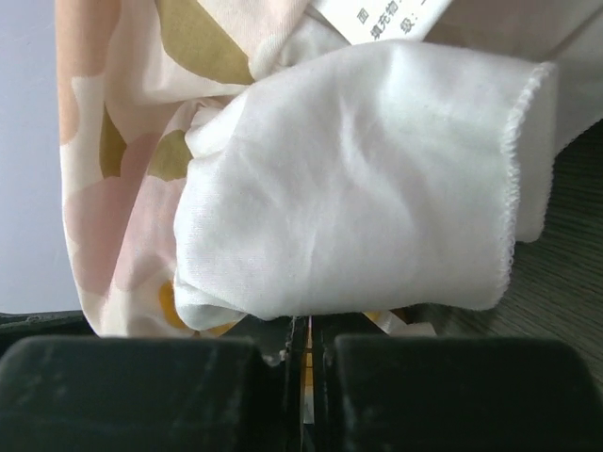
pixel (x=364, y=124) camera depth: 0.078 m
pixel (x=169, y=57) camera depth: 0.104 m
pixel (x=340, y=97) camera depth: 0.079 m
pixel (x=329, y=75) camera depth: 0.079 m
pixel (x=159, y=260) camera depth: 0.122 m
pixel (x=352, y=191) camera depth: 0.081 m
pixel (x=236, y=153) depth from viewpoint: 0.087 m
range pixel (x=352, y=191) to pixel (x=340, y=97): 0.018 m
